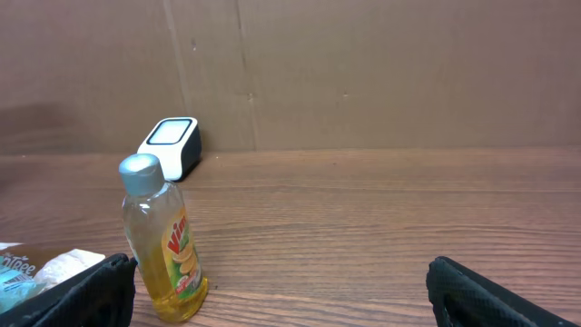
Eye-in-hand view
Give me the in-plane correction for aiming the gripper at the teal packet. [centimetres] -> left 26.9 / down 16.4
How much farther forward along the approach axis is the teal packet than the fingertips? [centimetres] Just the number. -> 14.0
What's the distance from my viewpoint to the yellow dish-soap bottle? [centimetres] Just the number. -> 24.7
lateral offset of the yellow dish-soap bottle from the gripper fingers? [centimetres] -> left 11.0
